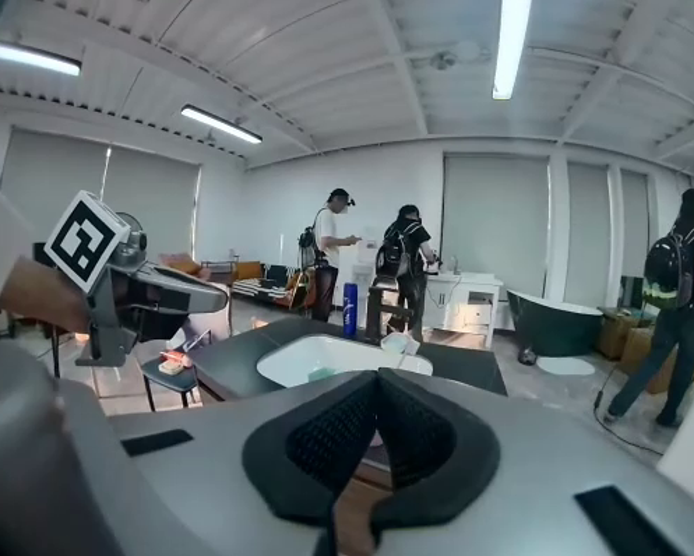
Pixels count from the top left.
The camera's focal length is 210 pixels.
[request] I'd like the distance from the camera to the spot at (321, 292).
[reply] Looks like 208.7 centimetres.
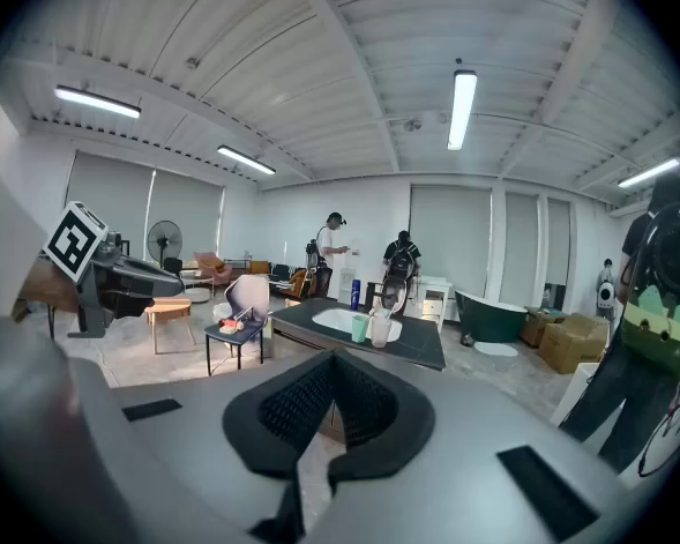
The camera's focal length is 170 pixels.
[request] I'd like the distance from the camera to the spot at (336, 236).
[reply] Looks like 366.1 centimetres.
